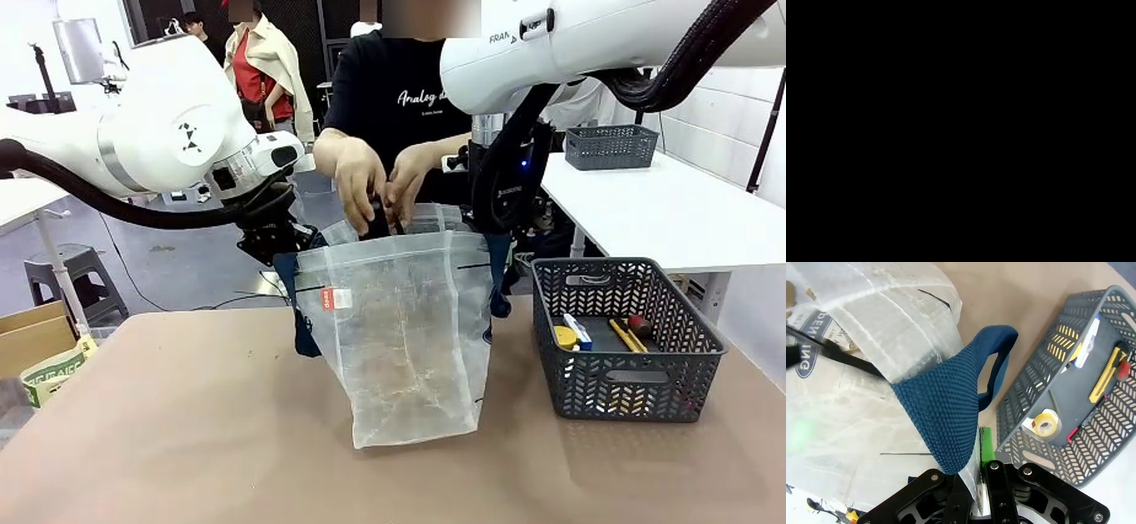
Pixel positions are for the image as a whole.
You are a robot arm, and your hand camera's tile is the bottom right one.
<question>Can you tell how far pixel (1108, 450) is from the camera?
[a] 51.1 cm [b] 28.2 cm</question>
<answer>[b] 28.2 cm</answer>
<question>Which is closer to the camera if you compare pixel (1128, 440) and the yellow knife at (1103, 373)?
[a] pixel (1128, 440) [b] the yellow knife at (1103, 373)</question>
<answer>[a] pixel (1128, 440)</answer>
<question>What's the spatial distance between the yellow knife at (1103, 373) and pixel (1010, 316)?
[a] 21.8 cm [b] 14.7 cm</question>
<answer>[a] 21.8 cm</answer>
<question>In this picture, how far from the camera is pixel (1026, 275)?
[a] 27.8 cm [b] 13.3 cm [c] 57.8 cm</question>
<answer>[a] 27.8 cm</answer>
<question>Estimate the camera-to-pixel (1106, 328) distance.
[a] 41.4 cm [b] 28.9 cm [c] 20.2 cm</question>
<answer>[b] 28.9 cm</answer>
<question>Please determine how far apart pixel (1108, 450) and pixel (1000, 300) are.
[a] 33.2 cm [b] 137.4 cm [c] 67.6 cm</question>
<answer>[a] 33.2 cm</answer>
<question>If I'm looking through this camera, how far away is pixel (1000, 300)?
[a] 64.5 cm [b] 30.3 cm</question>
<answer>[b] 30.3 cm</answer>
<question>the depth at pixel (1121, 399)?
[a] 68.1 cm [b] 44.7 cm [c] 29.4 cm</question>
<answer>[c] 29.4 cm</answer>
